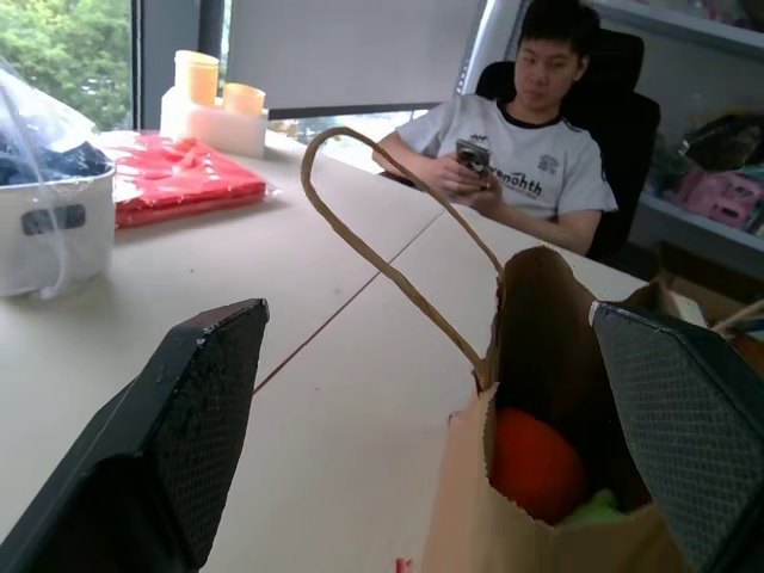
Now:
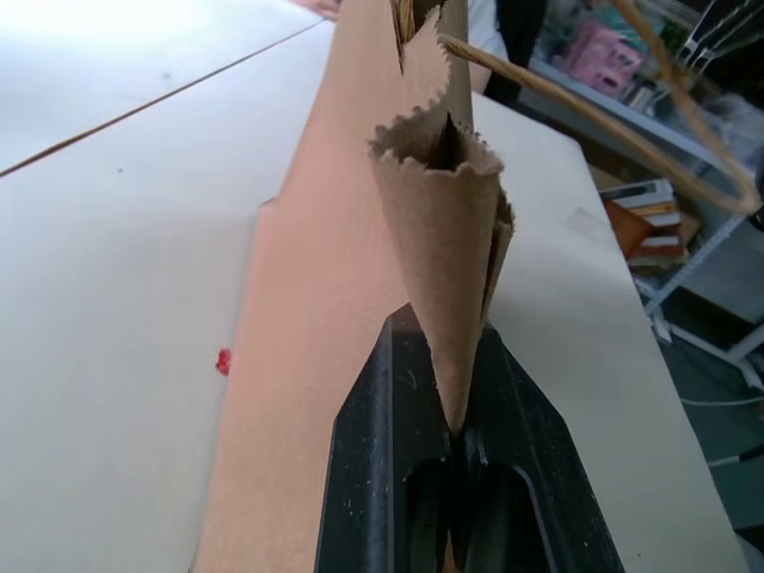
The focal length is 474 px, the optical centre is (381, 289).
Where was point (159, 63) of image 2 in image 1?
[327, 282]
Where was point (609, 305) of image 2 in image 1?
out of view
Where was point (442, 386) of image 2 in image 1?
moved
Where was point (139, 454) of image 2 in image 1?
out of view
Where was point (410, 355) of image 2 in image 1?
on the gripper
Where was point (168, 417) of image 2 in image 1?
out of view
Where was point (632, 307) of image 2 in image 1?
out of view
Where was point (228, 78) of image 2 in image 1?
[381, 287]
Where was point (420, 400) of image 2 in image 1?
on the gripper
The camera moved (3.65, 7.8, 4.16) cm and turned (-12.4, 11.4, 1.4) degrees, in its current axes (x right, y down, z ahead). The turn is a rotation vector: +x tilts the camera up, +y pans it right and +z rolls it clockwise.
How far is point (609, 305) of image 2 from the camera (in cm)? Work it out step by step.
Match in image 1: out of view, so can't triangulate
Depth ≈ 34.8 cm
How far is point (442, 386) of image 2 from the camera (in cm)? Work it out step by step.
Match in image 1: it moved, so can't triangulate
Depth ≈ 6.5 cm
